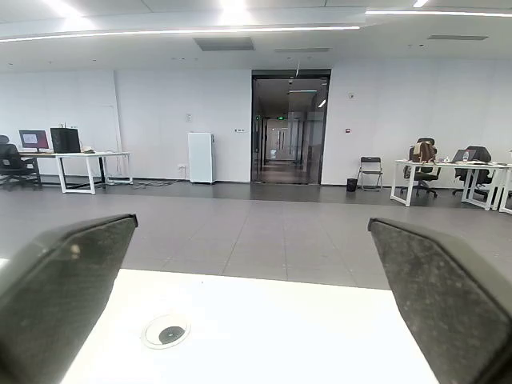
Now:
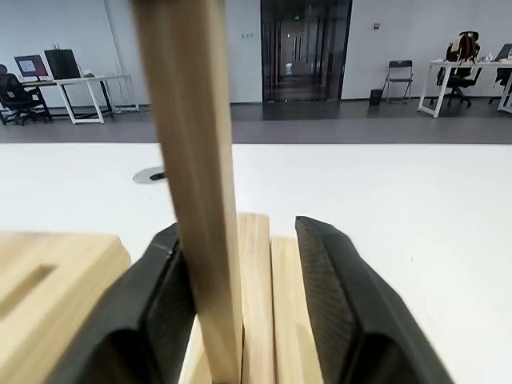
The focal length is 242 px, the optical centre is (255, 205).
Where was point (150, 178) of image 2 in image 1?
[159, 336]
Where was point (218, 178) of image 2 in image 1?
moved
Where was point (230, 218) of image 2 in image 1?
out of view
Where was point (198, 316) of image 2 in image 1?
out of view
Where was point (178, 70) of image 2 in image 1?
out of view
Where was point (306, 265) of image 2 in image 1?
out of view
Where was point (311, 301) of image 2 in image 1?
out of view
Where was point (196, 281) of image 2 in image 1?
out of view
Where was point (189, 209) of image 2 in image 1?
moved
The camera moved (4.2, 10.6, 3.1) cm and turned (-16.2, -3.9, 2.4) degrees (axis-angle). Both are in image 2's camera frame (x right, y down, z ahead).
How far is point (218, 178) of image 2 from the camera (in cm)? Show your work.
In image 1: it moved, so can't triangulate
Depth by eye ≈ 5.6 cm
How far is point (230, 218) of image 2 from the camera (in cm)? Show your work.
In image 1: out of view, so can't triangulate
Depth by eye ≈ 6.4 cm
